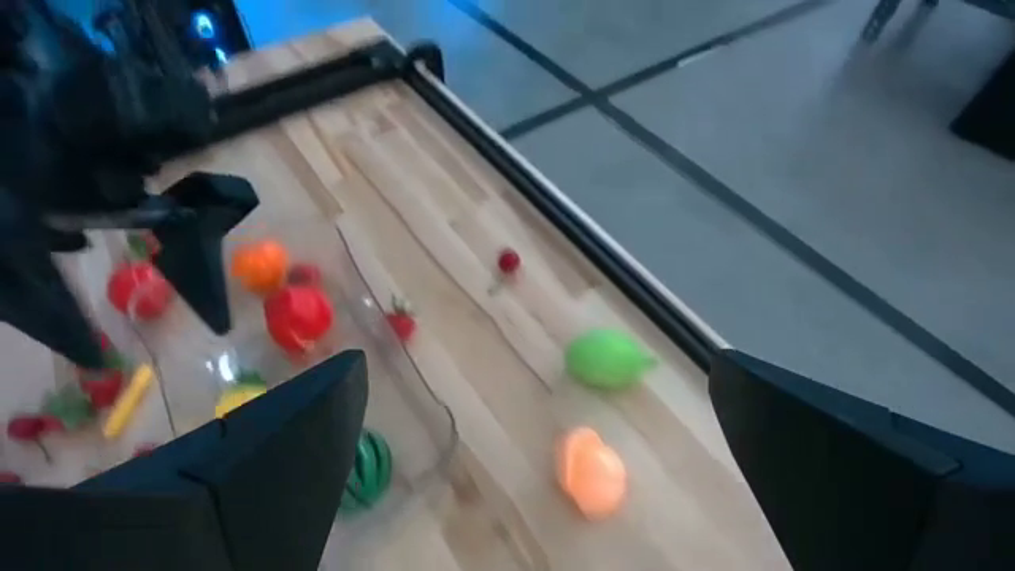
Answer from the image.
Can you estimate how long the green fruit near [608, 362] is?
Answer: Approximately 7.9cm.
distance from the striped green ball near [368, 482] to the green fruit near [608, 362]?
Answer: Around 21.4cm, point to point.
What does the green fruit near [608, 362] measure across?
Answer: I'd say 5.0cm.
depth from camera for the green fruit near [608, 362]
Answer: Around 44.3cm.
